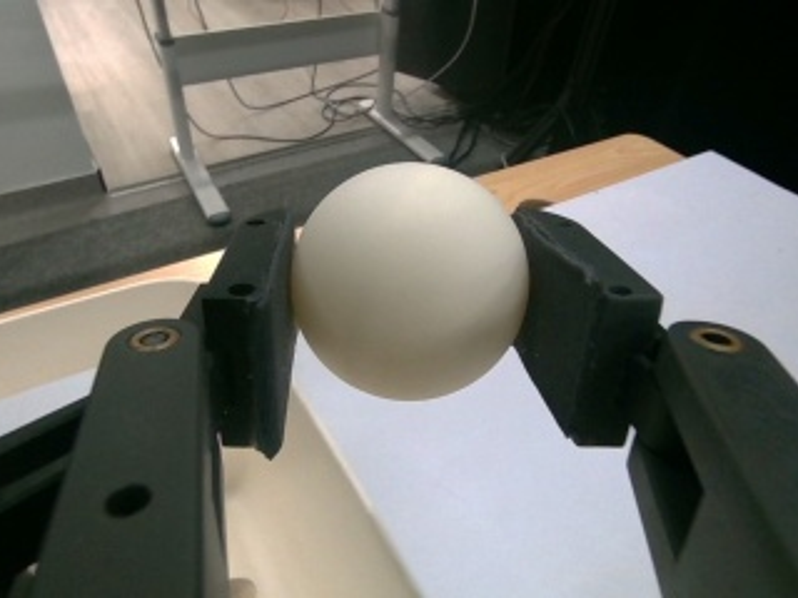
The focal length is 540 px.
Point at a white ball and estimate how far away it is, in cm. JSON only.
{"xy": [407, 282], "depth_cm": 9.5}
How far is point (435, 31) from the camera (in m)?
1.93
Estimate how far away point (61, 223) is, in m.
1.54
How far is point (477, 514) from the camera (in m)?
0.30
